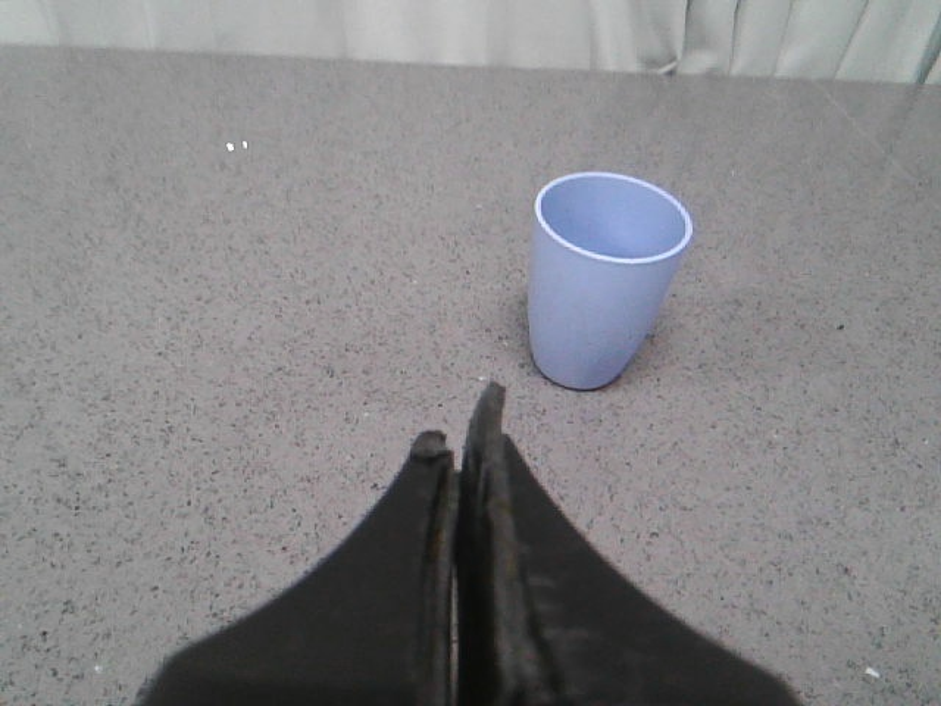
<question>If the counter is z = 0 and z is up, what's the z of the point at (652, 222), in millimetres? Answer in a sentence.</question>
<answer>Relative to the counter, the height of the point at (652, 222) is 89 mm.</answer>
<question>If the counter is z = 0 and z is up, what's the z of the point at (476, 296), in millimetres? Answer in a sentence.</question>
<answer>The point at (476, 296) is 0 mm above the counter.</answer>
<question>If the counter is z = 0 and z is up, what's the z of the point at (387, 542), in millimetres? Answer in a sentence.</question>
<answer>Relative to the counter, the height of the point at (387, 542) is 228 mm.</answer>
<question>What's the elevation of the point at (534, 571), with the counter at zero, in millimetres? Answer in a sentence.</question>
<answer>The point at (534, 571) is 233 mm above the counter.</answer>
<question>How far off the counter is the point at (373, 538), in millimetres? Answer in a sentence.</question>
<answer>The point at (373, 538) is 227 mm above the counter.</answer>
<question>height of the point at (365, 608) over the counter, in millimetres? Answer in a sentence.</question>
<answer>Measured up from the counter, the point at (365, 608) is at 237 mm.</answer>
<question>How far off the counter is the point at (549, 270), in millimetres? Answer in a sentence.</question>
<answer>The point at (549, 270) is 84 mm above the counter.</answer>
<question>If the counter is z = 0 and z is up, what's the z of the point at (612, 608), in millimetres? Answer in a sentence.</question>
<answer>Measured up from the counter, the point at (612, 608) is at 236 mm.</answer>
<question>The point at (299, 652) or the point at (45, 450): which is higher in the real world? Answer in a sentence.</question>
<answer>Of the point at (299, 652) and the point at (45, 450), the point at (299, 652) is higher.</answer>
